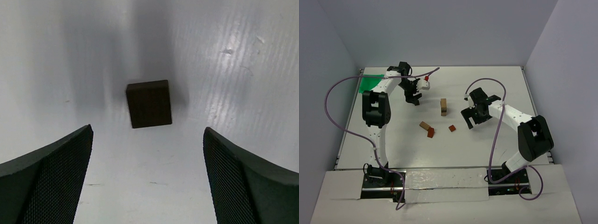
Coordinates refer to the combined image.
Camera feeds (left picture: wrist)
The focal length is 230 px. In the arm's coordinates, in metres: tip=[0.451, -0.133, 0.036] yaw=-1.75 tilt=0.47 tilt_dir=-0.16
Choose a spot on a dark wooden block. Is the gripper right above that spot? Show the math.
Dark wooden block: at (149, 104)
Going straight down, the gripper lands at: (147, 122)
Error right in the picture ≈ 0.001 m
Error up in the picture ≈ 0.014 m
Picture right, in the arm's axes = (cos(yaw), sin(yaw)) = (cos(-1.75), sin(-1.75)) = (-0.178, -0.984)
Picture up, in the arm's axes = (-sin(yaw), cos(yaw)) = (0.984, -0.178)
Move = error right · picture right + error up · picture up = 0.001 · (-0.178, -0.984) + 0.014 · (0.984, -0.178) = (0.014, -0.003) m
Target = tip + move = (0.451, -0.133) + (0.014, -0.003) = (0.465, -0.136) m
Distance to move = √(0.014² + (-0.003)²) = 0.014 m
Lined up (within 0.02 m)? 0.014 < 0.02, so yes
